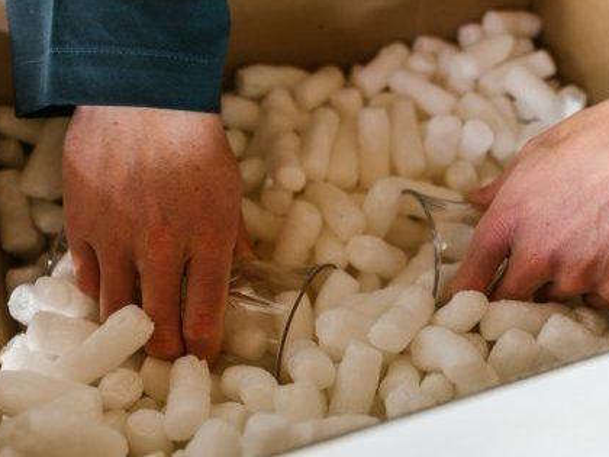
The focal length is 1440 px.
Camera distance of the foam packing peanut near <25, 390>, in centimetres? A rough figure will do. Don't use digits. eighty-six centimetres
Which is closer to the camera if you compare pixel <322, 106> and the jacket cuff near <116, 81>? the jacket cuff near <116, 81>
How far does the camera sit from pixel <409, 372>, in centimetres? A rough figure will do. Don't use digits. ninety-one centimetres
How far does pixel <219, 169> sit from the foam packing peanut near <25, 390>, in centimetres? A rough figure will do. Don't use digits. twenty centimetres
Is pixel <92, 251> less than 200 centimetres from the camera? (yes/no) yes
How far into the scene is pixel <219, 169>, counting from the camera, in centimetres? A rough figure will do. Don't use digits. ninety-six centimetres
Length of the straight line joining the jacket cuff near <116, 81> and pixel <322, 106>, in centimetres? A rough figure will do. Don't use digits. twenty-six centimetres
